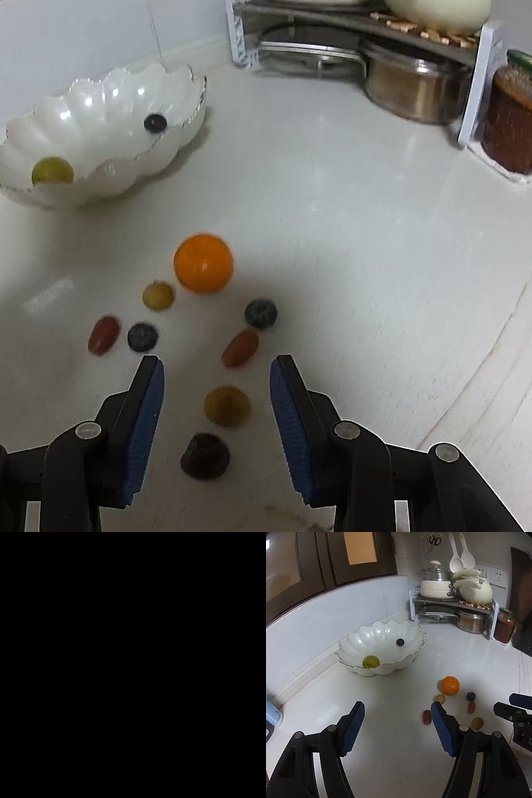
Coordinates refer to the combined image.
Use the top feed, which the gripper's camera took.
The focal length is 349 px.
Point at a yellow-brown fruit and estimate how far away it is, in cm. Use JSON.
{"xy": [226, 405], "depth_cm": 19.1}
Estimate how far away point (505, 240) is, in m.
0.254
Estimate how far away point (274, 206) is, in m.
0.316
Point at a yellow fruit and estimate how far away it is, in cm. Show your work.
Pixel: (158, 295)
Opposite edges: (147, 308), (170, 284)
Size in the image = √((170 − 147)² + (308 − 284)²) = 33 px
True size ≈ 2.5 cm
Distance = focal length × true size ÷ size in the image = 349 × 2.5 ÷ 33 = 26.4 cm
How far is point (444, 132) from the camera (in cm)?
36.8
